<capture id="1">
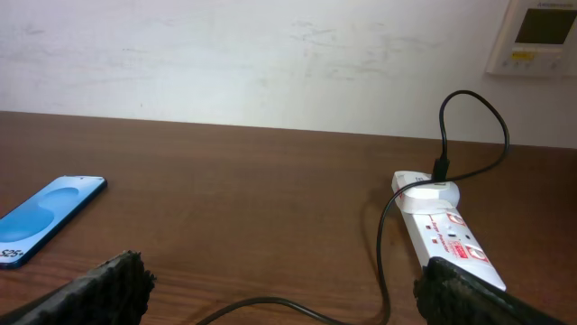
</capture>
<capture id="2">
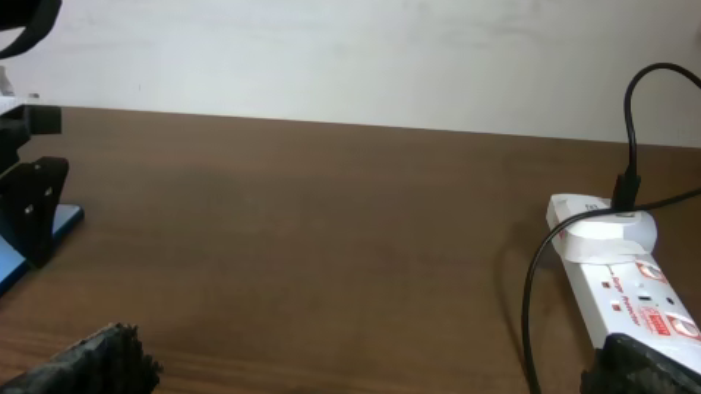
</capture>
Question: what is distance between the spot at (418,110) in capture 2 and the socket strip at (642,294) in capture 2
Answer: roughly 14 inches

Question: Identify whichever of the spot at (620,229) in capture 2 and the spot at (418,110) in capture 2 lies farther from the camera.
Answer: the spot at (418,110) in capture 2

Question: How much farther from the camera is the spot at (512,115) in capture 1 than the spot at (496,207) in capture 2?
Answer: 5 inches

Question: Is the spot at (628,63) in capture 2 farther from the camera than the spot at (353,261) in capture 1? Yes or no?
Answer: yes

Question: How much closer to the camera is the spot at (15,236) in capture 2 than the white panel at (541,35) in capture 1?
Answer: 7 inches

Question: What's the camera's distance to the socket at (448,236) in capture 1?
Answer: roughly 13 inches

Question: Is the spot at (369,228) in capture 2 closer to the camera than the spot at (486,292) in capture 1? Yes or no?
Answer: no

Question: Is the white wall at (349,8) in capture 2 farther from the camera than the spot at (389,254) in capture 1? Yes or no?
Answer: yes

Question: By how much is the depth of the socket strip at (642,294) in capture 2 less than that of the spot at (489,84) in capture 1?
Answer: 9 inches

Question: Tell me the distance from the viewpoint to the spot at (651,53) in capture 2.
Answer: roughly 21 inches

